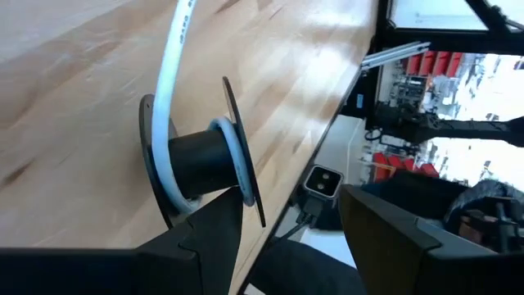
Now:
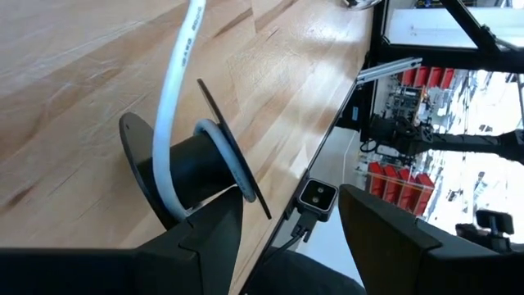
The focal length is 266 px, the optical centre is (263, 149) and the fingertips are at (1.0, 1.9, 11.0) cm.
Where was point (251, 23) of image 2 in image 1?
[254, 0]
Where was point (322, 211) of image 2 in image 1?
[328, 197]
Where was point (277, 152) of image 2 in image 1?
[281, 137]
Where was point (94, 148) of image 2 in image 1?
[94, 126]
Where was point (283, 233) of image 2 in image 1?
[288, 221]
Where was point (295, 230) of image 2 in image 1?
[300, 217]
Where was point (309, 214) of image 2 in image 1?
[314, 200]
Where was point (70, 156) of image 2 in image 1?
[69, 133]
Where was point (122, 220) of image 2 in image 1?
[126, 201]
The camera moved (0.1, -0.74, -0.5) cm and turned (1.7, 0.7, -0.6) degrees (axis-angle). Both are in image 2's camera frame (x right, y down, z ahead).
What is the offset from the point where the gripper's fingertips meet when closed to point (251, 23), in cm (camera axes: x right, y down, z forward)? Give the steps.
Same point in image 1: (254, 0)
Lens distortion: small
Without the rotation = (254, 0) rotated by (-1.7, -0.7, 0.6) degrees = (252, 10)
Disparity in y = 10 − 23 = -13 px
Pixels from centre = 10 − 149 = -139 px
Depth = (focal length × move down − pixels from centre × move ahead) ÷ disparity = (266 × (-0.74) − (-139) × (-0.5)) ÷ (-13) = (-196.84 − 69.5) ÷ (-13) = -266.34 ÷ (-13) = 20.5 cm
Right of the camera = (x − centre x) × depth ÷ focal length = (251 − 263) × 20.5 ÷ 266 = -0.9 cm
Down from the camera = (y − centre y) × depth ÷ focal length = (23 − 149) × 20.5 ÷ 266 = -9.7 cm
From the fingertips = (right, down, depth) − fingertips = (-0.9, -9.7, 20.5) − (1.0, 1.9, 11.0) = (-1.9, -11.6, 9.5) cm
Between the fingers? no
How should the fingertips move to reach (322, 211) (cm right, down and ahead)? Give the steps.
Same point in image 1: (328, 197)
Lens distortion: small
Without the rotation = (328, 197) rotated by (-1.7, -0.7, 0.6) degrees = (324, 206)
Disparity in y = 206 − 211 = -5 px, too small to triangulate
Depth by eye ≈ 35.1 cm
Right of the camera = (x − centre x) × depth ÷ focal length = (322 − 263) × 35.1 ÷ 266 = 7.8 cm
Down from the camera = (y − centre y) × depth ÷ focal length = (211 − 149) × 35.1 ÷ 266 = 8.2 cm
From the fingertips = (right, down, depth) − fingertips = (7.8, 8.2, 35.1) − (1.0, 1.9, 11.0) = (6.8, 6.3, 24.1) cm
Between the fingers? no
